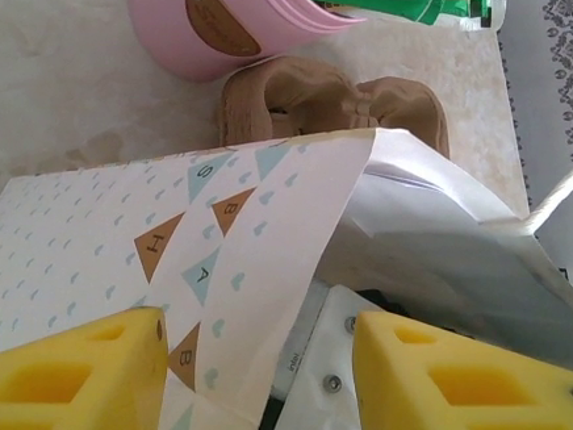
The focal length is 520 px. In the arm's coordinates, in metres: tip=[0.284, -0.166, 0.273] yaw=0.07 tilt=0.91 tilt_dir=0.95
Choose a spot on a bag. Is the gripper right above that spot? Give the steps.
Bag: pixel (217, 238)
Going straight down, the gripper lands at: (70, 294)
Offset right in the picture ≈ 0.014 m
Offset up in the picture ≈ 0.017 m
Picture right, in the arm's axes = (cos(yaw), sin(yaw)) = (cos(0.07), sin(0.07)) = (0.998, 0.070)
Picture up, in the arm's axes = (-sin(yaw), cos(yaw)) = (-0.070, 0.998)
Move = offset right × picture right + offset up × picture up = 0.014 × (0.998, 0.070) + 0.017 × (-0.070, 0.998) = (0.013, 0.018) m
Goal = tip + move = (0.284, -0.166) + (0.013, 0.018) = (0.297, -0.148) m
Distance to move = √(0.013² + 0.018²) = 0.022 m
Lined up (within 0.02 m)? 0.022 ≥ 0.02, so no
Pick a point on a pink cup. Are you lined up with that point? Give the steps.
Pink cup: pixel (217, 5)
Going straight down, the gripper lands at: (70, 294)
Offset right in the picture ≈ 0.096 m
Offset up in the picture ≈ 0.153 m
Picture right, in the arm's axes = (cos(yaw), sin(yaw)) = (cos(0.07), sin(0.07)) = (0.998, 0.070)
Picture up, in the arm's axes = (-sin(yaw), cos(yaw)) = (-0.070, 0.998)
Move = offset right × picture right + offset up × picture up = 0.096 × (0.998, 0.070) + 0.153 × (-0.070, 0.998) = (0.085, 0.159) m
Goal = tip + move = (0.284, -0.166) + (0.085, 0.159) = (0.369, -0.007) m
Distance to move = √(0.085² + 0.159²) = 0.180 m
Lined up (within 0.02 m)? 0.180 ≥ 0.02, so no
